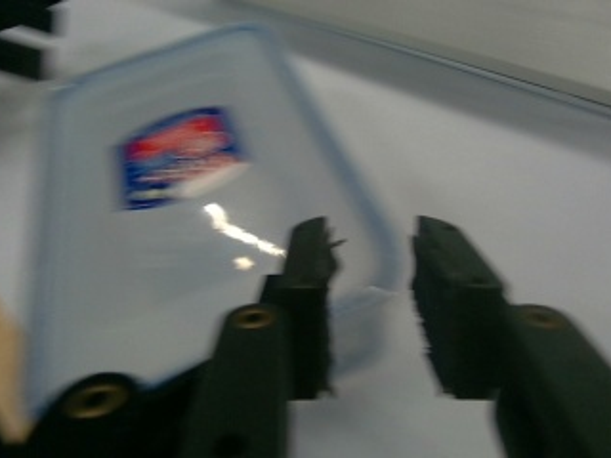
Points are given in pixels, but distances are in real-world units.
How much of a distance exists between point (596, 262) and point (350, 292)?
12.0 cm

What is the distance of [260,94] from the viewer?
291 mm

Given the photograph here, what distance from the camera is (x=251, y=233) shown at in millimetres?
237

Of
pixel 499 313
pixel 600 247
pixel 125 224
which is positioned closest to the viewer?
pixel 499 313

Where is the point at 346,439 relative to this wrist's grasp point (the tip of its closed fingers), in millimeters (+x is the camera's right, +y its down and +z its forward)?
(0, 80, 58)

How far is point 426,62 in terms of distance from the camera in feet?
0.983

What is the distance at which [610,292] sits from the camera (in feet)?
0.588

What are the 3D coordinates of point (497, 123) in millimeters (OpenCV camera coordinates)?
(120, -66, 251)

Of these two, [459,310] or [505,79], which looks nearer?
[459,310]

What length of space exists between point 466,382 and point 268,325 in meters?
0.038

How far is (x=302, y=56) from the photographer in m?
0.334

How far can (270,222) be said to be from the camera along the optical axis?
0.239m

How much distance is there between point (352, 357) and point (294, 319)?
11.9 cm

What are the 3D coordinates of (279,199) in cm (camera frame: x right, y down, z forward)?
(-1.5, -1.7, 24.7)

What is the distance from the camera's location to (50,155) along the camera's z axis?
0.303m

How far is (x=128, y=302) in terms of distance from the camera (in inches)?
8.94

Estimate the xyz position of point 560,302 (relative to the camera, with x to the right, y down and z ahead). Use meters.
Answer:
(0.117, 0.034, 0.182)

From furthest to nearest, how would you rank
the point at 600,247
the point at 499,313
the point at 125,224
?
the point at 125,224 → the point at 600,247 → the point at 499,313

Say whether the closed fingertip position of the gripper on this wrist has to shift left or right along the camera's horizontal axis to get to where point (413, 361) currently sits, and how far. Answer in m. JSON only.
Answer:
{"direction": "right", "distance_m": 0.031}

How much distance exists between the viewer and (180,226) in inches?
9.83

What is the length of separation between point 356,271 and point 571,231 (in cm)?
11.1

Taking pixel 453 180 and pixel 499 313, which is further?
pixel 453 180

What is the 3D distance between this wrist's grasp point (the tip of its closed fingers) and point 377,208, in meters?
0.122

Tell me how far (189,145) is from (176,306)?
0.118 meters

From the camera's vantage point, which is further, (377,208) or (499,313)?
(377,208)

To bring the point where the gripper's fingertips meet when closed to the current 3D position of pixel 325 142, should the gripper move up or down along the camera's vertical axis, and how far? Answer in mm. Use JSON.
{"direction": "up", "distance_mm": 61}

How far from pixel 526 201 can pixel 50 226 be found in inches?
11.07
